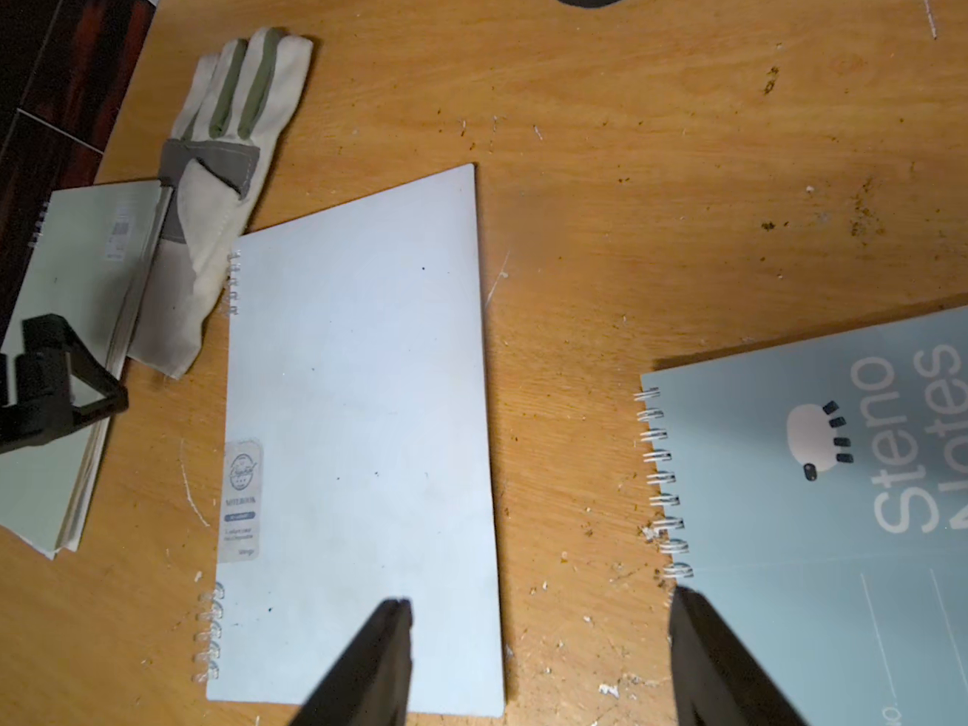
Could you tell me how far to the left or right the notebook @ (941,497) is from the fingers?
right by 14.5 centimeters
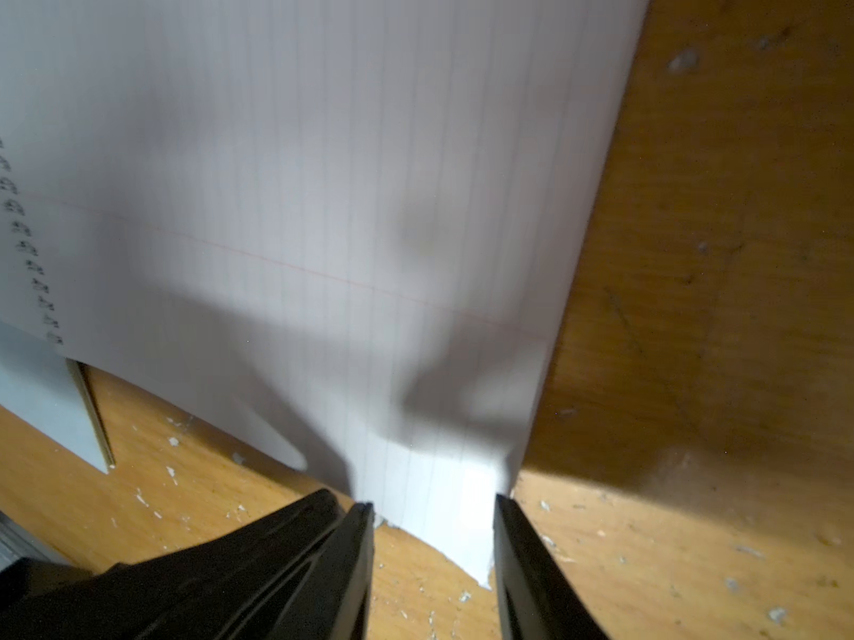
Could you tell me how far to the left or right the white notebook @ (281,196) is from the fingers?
left by 3.9 centimeters
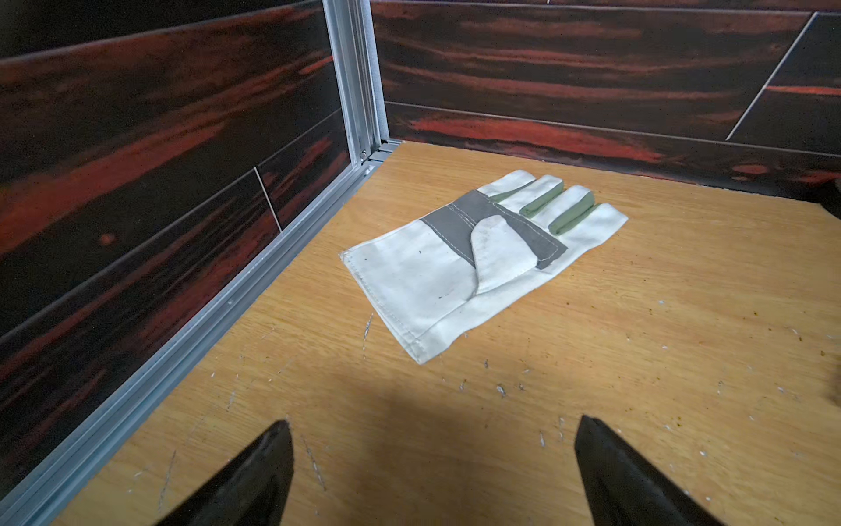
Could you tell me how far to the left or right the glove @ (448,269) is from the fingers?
right by 1.7 centimeters
